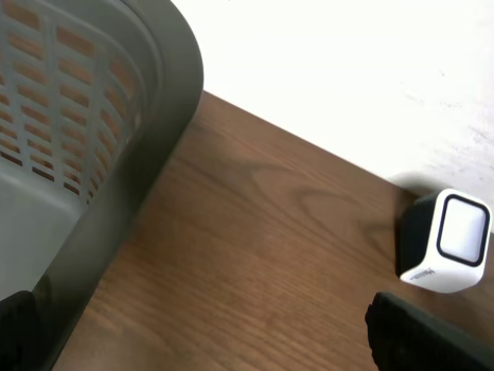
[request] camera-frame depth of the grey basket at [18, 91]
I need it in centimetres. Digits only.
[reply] 25.6
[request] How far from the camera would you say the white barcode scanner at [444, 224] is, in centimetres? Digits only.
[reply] 43.8
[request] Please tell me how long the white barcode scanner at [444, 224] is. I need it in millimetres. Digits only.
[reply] 142
